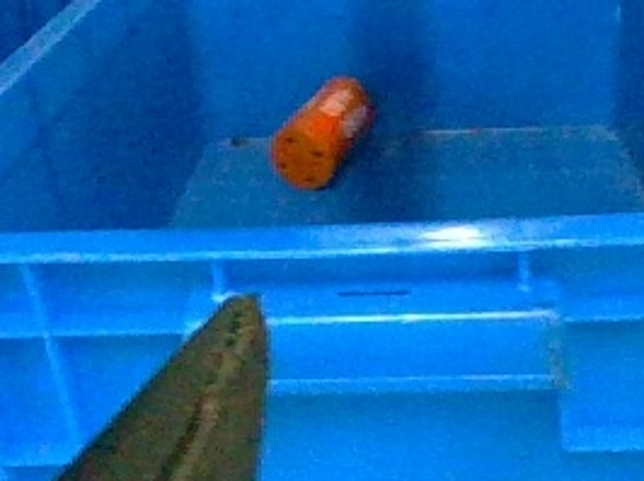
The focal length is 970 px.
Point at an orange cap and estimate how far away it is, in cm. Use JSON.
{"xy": [320, 131], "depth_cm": 60.3}
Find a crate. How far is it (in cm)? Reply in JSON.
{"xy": [412, 392], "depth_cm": 28.1}
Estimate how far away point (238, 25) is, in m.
0.66
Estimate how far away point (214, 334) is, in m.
0.09
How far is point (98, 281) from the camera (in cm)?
26.5
